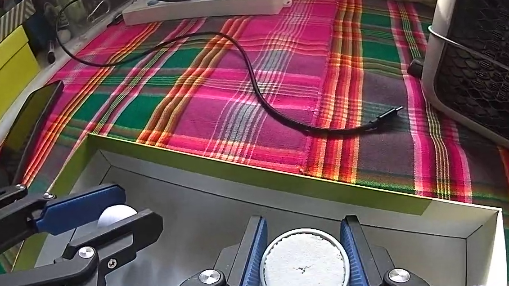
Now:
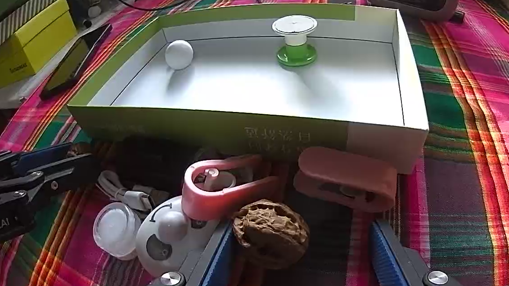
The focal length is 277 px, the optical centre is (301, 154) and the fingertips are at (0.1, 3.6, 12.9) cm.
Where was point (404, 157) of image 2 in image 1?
out of view
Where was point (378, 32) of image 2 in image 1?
[453, 228]
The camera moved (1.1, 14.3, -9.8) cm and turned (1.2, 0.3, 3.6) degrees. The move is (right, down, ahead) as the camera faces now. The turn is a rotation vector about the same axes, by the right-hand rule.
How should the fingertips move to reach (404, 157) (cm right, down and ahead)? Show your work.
In image 1: out of view, so can't triangulate
Depth ≈ 12.8 cm
Right of the camera ≈ 5.0 cm
Down from the camera ≈ 0.2 cm
Offset = (right, down, depth) - fingertips = (5.0, 0.2, 12.8) - (0.1, 3.6, 12.9) = (4.9, -3.4, -0.1) cm
Between the fingers? no
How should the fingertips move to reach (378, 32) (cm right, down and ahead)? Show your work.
In image 1: (453, 228)
Lens distortion: too large to triangulate
Depth ≈ 22.0 cm
Right of the camera ≈ 6.8 cm
Down from the camera ≈ -10.7 cm
Offset = (right, down, depth) - fingertips = (6.8, -10.7, 22.0) - (0.1, 3.6, 12.9) = (6.7, -14.3, 9.1) cm
Between the fingers? no
